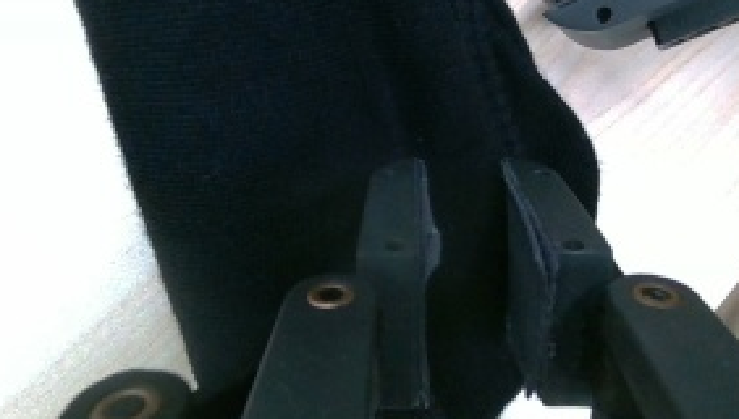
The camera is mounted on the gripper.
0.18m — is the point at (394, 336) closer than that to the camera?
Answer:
yes
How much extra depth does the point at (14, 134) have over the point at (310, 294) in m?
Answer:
0.039m
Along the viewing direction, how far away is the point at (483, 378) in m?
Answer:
0.093m
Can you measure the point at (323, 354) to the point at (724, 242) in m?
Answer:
0.140m
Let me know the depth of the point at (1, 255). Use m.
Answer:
0.112m
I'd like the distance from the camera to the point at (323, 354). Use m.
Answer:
0.062m
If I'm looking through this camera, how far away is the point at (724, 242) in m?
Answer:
0.155m
